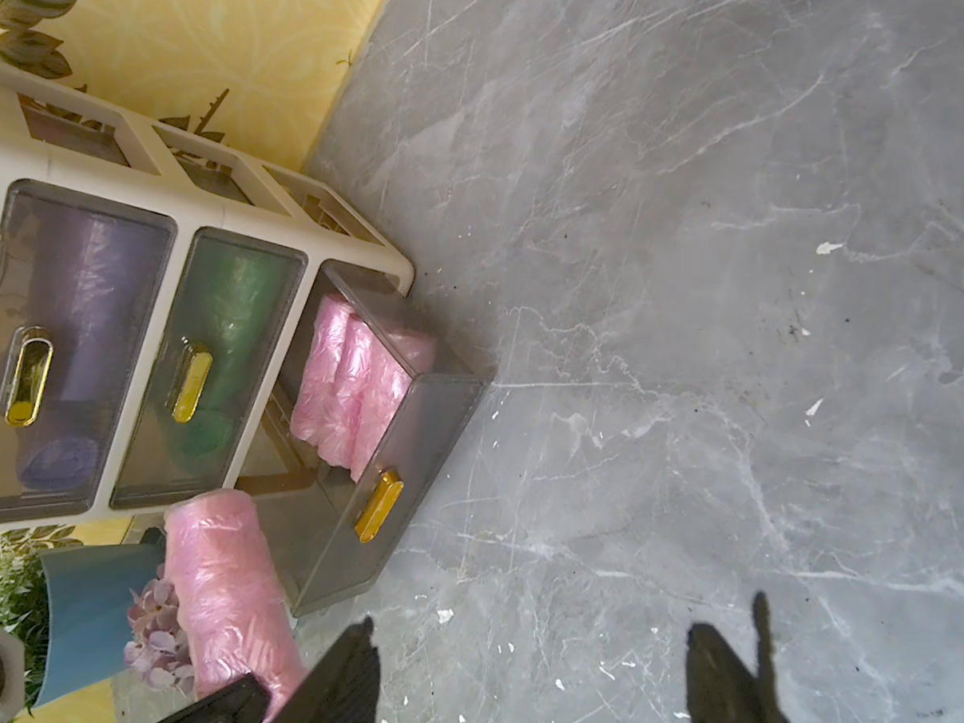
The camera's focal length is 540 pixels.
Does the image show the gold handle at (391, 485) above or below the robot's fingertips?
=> The gold handle at (391, 485) appears above the robot's fingertips in the image.
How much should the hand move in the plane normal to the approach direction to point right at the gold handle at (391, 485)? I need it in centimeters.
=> Aligning the claw with the gold handle at (391, 485) in the tool frame takes 7.9 cm to the left and 13.0 cm down.
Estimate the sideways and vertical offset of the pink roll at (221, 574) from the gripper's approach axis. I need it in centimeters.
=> The in-plane displacement from the gripper axis to the pink roll at (221, 574) amounts to 12.9 cm to the left and 9.8 cm down.
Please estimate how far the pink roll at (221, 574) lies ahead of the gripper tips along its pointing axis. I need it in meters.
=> Close to 0.103 m.
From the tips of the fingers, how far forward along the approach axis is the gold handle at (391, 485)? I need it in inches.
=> Close to 7.7 in.
